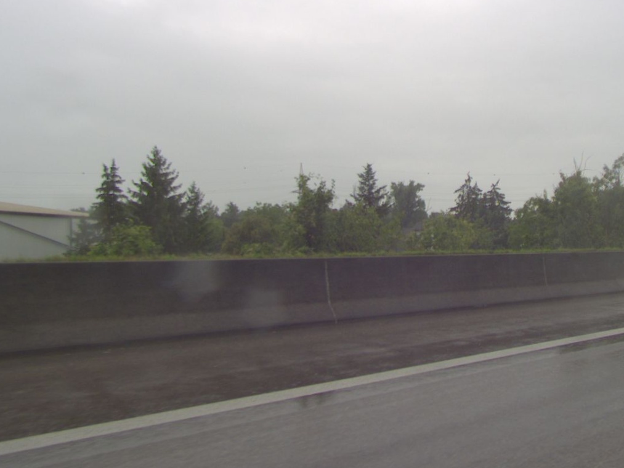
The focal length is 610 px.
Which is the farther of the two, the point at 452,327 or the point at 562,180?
the point at 562,180

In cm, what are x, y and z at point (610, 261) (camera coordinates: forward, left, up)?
(1633, -836, -74)

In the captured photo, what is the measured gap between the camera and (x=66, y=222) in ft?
162

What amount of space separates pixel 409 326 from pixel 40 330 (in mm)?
5638

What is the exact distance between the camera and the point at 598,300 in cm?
1426

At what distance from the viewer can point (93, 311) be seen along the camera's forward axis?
8.87 meters

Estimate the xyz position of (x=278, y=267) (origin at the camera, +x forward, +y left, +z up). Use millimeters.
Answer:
(10578, 552, -552)

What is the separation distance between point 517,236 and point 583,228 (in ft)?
31.9

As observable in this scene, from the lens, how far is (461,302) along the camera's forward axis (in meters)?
12.8

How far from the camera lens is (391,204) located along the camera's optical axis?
4868 centimetres

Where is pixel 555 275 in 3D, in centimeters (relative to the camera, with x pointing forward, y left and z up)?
(1487, -616, -101)

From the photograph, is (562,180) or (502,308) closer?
(502,308)

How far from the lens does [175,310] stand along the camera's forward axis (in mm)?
9520

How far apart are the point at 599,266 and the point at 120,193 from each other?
35.0 metres

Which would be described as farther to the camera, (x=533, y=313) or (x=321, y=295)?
(x=533, y=313)

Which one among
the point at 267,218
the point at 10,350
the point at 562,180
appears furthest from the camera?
the point at 562,180

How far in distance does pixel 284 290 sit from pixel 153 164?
126ft

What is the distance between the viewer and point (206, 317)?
969cm

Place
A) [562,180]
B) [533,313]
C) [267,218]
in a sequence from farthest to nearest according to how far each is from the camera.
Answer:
[562,180]
[267,218]
[533,313]

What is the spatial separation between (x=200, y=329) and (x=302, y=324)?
1830mm

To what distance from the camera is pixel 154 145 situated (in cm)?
4688

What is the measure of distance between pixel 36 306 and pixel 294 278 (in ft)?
13.1

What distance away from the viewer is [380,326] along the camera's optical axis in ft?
35.2
